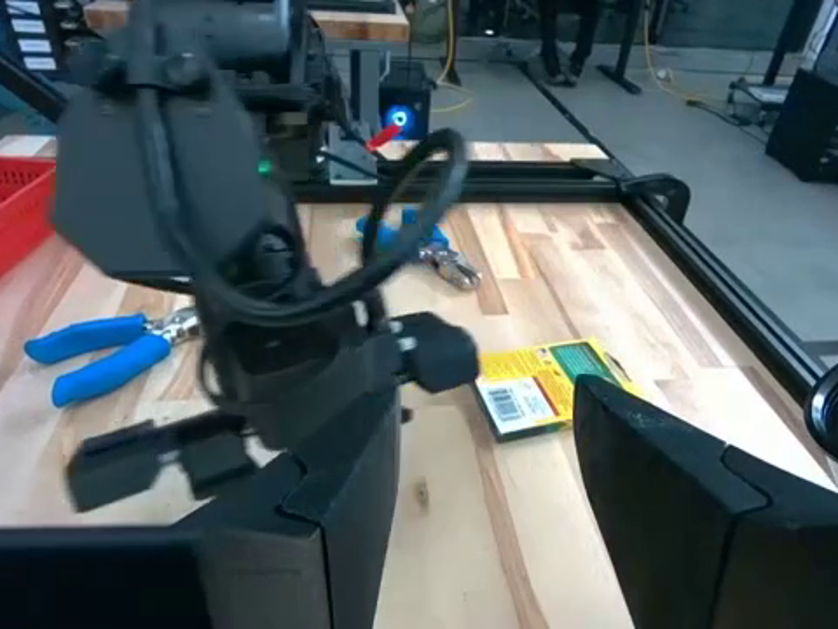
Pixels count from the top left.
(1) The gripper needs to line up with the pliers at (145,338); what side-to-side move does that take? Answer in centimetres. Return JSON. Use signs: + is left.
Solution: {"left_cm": 21.8}
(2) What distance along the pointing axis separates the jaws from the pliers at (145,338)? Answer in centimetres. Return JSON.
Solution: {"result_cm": 26.4}
